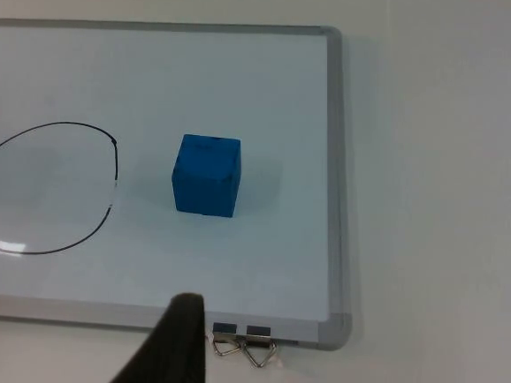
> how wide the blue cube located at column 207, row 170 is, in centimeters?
Best guess: 5.9 cm.
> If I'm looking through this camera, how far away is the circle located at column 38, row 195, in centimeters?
It's roughly 49.1 cm from the lens.
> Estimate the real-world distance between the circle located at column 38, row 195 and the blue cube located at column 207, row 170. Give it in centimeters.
The distance is about 16.8 cm.
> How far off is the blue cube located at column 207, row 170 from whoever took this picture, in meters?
It's roughly 0.429 m from the lens.
